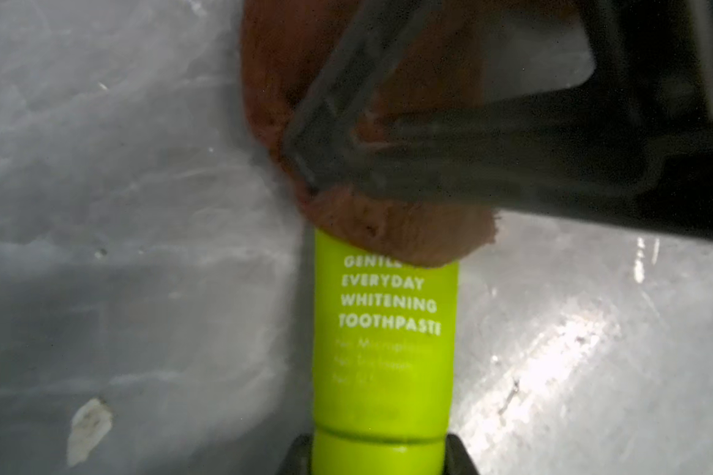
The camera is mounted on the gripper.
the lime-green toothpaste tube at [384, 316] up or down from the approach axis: Up.
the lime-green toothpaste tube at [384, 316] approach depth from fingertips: 0.008 m.
